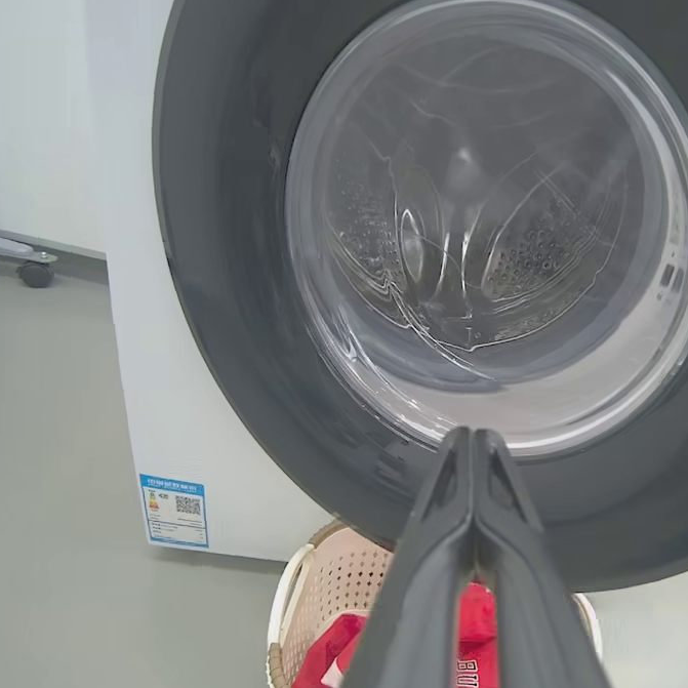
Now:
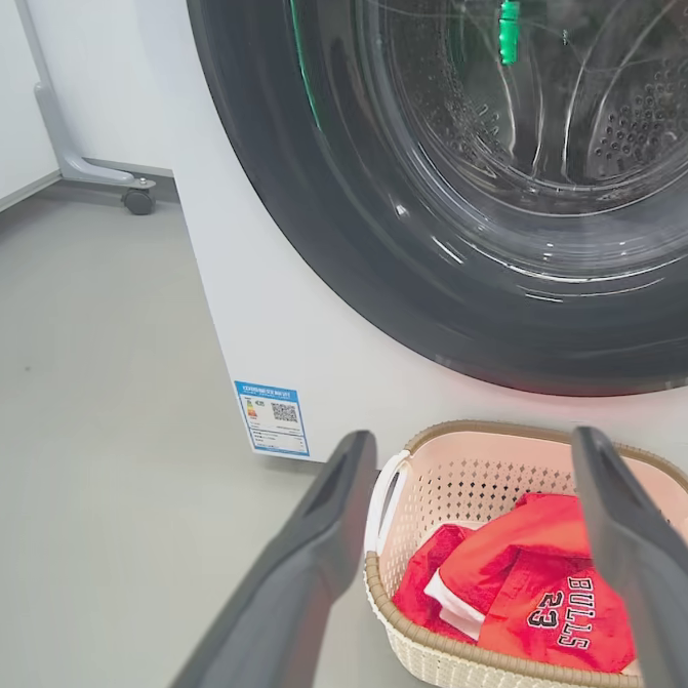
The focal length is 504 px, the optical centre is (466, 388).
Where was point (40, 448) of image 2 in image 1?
out of view
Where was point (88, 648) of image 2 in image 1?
out of view
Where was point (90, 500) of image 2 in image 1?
out of view
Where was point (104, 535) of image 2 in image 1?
out of view
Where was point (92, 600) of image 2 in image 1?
out of view
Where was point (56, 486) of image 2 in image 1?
out of view
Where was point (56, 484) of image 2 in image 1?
out of view
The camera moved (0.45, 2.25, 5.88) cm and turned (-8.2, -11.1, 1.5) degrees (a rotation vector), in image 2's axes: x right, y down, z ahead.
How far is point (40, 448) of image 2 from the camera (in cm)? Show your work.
Same point in image 1: out of view, so can't triangulate
Estimated depth ≈ 49.7 cm
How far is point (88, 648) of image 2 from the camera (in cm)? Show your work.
Same point in image 1: out of view, so can't triangulate
Estimated depth ≈ 38.4 cm
